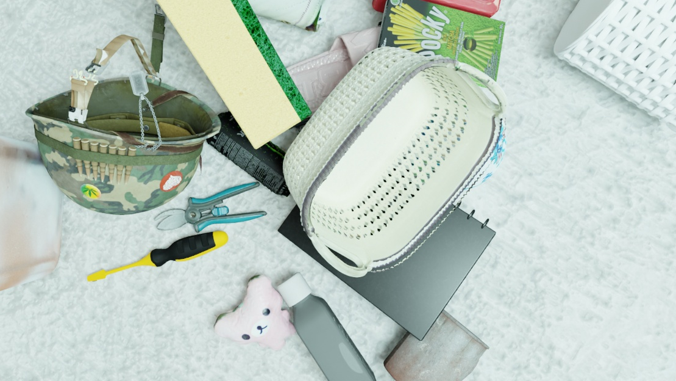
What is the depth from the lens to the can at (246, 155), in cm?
74.3
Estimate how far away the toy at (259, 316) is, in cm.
73.0
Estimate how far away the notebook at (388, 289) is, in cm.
71.9
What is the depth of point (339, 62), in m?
0.692
